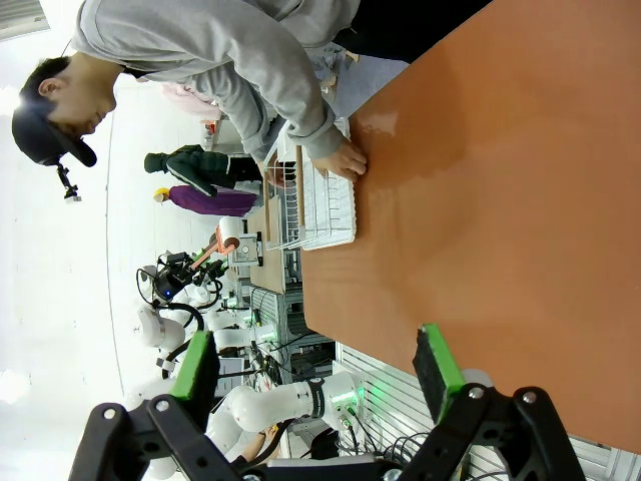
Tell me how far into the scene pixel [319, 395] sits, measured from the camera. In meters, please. ~1.027 m
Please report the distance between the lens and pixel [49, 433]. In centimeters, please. ~266.8 cm
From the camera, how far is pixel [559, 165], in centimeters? ~36.2 cm
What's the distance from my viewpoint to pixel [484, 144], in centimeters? ~48.2 cm
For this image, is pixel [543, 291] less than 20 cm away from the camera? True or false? False
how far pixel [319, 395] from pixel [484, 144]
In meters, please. ~0.842 m
